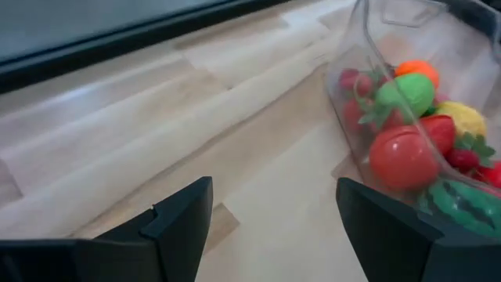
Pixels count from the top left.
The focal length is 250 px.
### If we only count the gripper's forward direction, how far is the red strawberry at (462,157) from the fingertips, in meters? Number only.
0.11

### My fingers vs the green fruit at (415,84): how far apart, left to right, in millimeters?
158 right

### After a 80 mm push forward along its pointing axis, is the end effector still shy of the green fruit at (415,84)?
Yes

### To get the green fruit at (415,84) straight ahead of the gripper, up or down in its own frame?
up

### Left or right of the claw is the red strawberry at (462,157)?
right

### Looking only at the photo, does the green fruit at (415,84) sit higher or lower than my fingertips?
Higher

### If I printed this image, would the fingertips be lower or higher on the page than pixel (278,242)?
Higher

